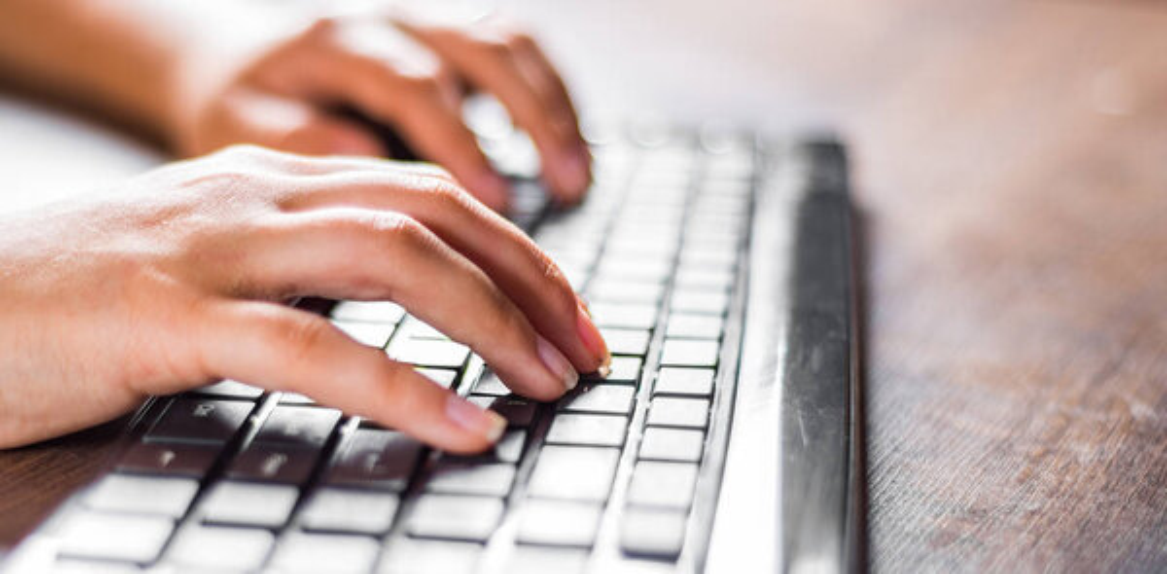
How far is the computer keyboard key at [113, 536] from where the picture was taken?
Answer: Around 21.8 cm.
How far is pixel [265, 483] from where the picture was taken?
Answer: Around 22.7 cm.
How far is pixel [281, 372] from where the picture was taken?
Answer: Around 23.7 cm.
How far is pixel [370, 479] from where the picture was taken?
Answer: Around 22.7 cm.
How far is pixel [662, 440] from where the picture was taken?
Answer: Around 23.5 cm.
